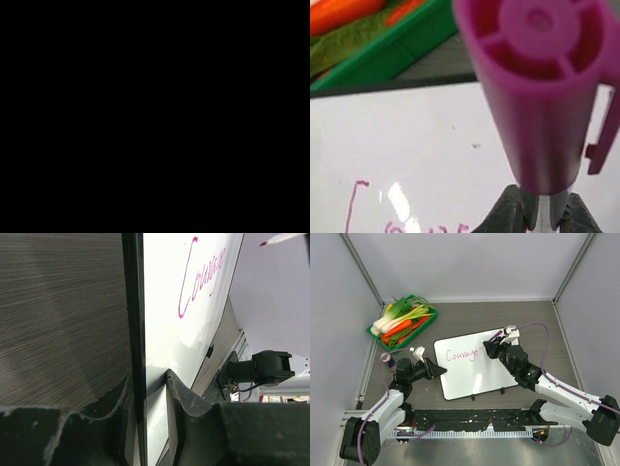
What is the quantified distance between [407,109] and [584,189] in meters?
0.118

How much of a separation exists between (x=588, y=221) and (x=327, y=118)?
0.245m

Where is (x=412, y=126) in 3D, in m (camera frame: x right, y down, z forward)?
(-0.030, 0.006, 0.281)

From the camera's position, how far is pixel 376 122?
0.974 feet

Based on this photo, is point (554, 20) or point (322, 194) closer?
point (554, 20)

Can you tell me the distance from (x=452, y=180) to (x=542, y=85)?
8.51 inches

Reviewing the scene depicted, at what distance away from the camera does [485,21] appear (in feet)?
0.181

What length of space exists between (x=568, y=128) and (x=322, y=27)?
56.5cm

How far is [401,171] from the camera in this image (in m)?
0.286

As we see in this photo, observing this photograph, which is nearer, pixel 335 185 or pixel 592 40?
pixel 592 40

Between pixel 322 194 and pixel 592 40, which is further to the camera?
pixel 322 194

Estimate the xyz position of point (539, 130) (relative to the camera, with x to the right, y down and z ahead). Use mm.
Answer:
(10, 2, 62)

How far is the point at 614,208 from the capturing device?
21.0cm

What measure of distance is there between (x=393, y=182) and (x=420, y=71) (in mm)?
313

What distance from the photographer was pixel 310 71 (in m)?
0.600

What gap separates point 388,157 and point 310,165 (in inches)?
2.72

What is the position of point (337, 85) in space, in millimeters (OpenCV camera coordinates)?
(-143, -34, 572)

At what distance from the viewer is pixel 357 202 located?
1.006ft

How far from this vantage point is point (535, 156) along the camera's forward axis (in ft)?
0.235

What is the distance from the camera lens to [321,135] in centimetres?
32.5

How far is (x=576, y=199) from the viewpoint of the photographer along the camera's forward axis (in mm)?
129
